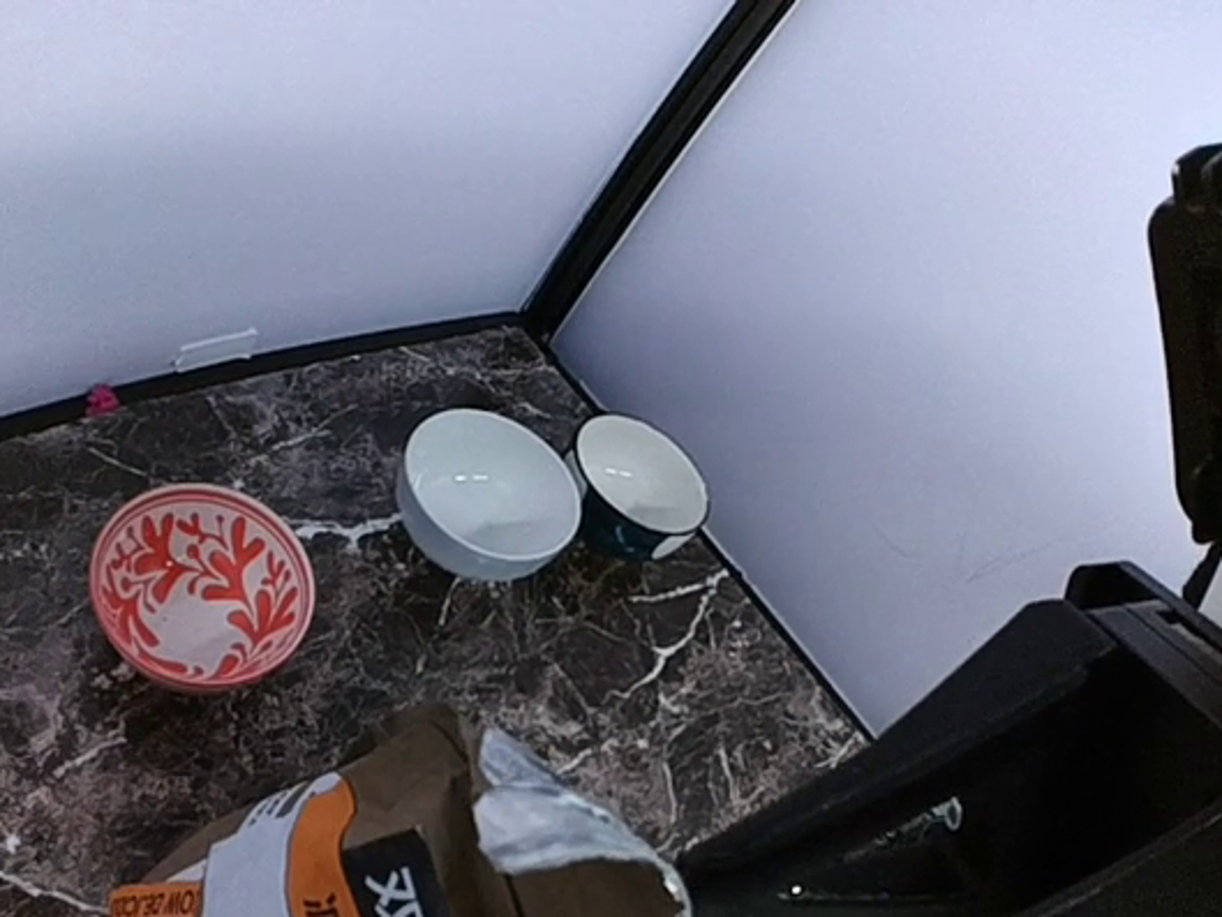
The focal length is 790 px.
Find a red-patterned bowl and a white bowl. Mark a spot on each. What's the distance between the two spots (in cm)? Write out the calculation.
Red-patterned bowl: pixel (199, 576), depth ≈ 37.8 cm
White bowl: pixel (488, 495), depth ≈ 51.4 cm
Gap in the image plane ≈ 14.4 cm
Depth gap = 51.4 - 37.8 = 13.6 cm
Distance = √(gap in the image plane² + depth gap²) = √(14.4² + 13.6²) = 19.8 cm
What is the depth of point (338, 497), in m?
0.485
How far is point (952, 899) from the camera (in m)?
0.129
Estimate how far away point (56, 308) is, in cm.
36.4
